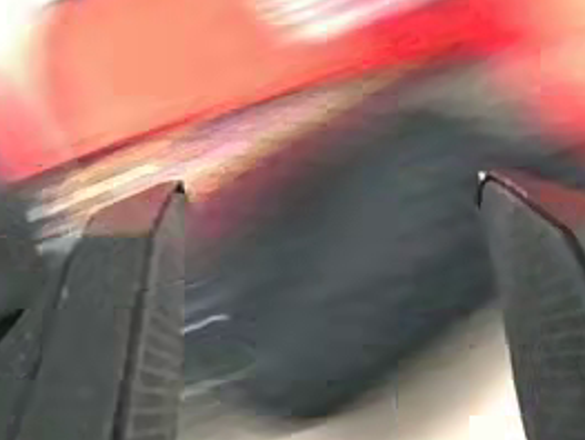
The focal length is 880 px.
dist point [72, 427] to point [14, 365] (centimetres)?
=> 0.9 centimetres
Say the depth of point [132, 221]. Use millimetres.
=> 85 millimetres
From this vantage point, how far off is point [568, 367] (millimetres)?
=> 81 millimetres
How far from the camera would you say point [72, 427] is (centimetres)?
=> 6.4 centimetres
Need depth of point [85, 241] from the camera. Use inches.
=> 3.2 inches
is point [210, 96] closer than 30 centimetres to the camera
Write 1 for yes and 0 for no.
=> 1
